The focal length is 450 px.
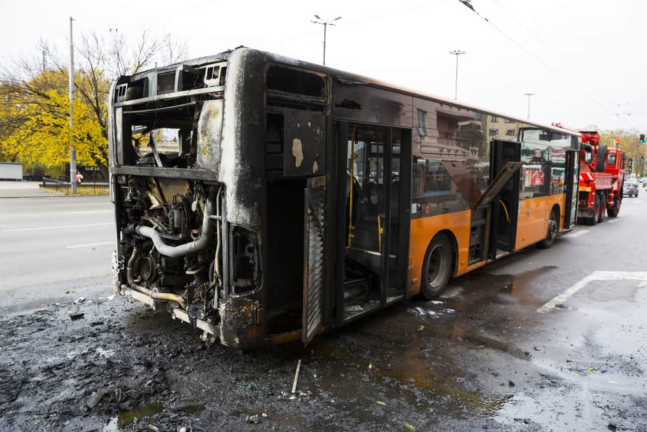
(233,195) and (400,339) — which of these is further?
(400,339)

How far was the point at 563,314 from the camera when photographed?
6.67m

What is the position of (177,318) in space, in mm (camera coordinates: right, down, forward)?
(-1656, 1168, 5160)

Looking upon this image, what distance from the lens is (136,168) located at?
5.14 m

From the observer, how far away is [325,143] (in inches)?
183

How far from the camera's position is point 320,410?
3830 mm

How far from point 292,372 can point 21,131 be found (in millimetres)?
27652

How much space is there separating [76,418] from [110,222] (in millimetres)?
11314

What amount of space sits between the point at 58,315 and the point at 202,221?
2.78 meters

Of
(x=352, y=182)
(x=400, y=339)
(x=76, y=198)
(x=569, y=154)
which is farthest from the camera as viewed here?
(x=76, y=198)

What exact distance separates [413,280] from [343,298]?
1593 mm

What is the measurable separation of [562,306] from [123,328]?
6313 mm

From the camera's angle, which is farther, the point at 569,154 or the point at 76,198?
the point at 76,198

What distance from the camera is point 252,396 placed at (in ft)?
13.2

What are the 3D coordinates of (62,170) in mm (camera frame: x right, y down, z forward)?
(-23424, -4064, 40781)

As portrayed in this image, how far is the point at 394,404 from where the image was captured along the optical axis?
3.97m

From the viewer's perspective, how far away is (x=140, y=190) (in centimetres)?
544

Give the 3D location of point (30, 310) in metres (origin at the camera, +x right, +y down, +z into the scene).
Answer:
(-3.86, 1.25, 6.00)

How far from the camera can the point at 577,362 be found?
5043 mm

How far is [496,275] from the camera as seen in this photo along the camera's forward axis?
8.95 meters

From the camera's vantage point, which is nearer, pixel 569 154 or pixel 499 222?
pixel 499 222

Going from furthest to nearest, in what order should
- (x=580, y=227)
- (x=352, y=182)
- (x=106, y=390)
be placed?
(x=580, y=227) → (x=352, y=182) → (x=106, y=390)

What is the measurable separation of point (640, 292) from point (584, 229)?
9106mm
